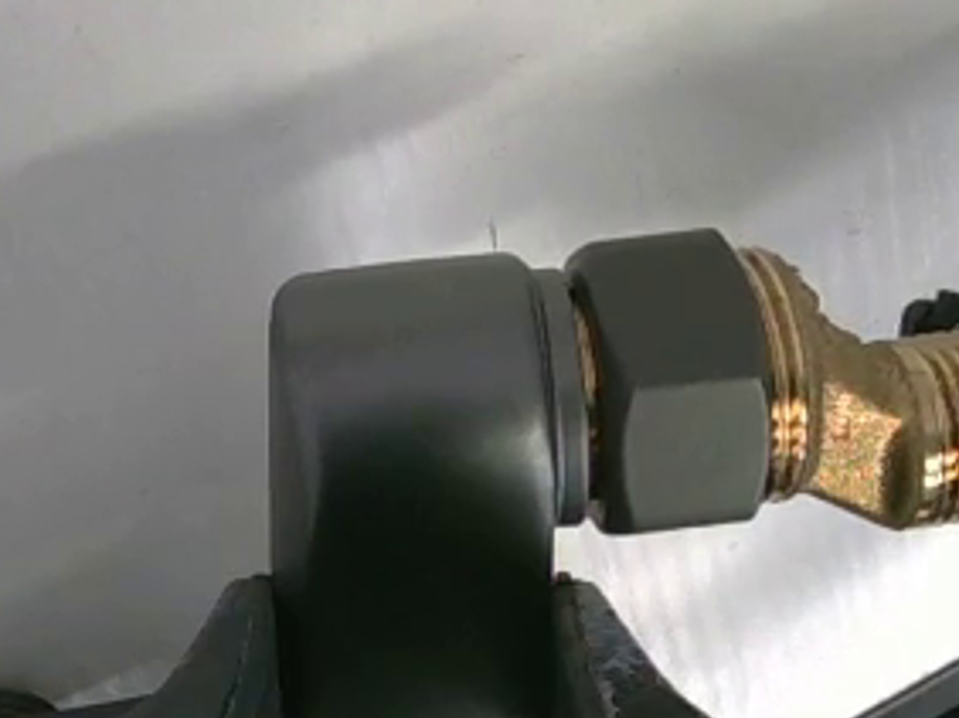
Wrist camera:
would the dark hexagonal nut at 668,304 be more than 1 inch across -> no
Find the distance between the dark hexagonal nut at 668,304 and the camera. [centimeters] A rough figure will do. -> approx. 12 centimeters
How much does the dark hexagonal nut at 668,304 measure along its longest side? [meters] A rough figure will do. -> approx. 0.03 meters
